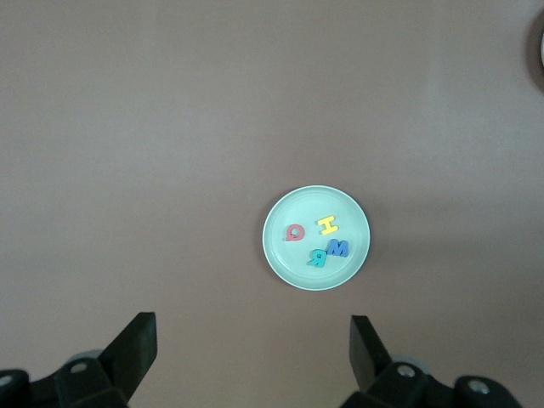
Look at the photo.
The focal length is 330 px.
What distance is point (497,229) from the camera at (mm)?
Approximately 640 mm.
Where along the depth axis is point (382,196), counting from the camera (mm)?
That's 632 mm.
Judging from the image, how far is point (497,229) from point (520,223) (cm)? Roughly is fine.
5 cm
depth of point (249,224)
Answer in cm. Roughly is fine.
Roughly 64 cm.
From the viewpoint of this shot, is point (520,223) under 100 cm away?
Yes
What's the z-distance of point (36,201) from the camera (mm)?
I'd say 632 mm.
